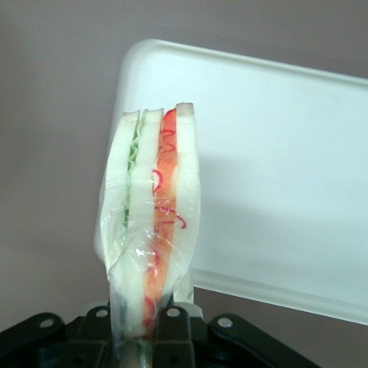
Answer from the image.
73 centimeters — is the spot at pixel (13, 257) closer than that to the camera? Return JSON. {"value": true}
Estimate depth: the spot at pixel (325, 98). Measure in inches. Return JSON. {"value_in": 13.4}
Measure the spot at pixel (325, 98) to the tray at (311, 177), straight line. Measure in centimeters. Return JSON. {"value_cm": 8.5}
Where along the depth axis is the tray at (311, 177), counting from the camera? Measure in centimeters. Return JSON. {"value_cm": 35.3}
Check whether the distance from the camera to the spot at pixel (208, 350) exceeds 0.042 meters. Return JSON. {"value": true}
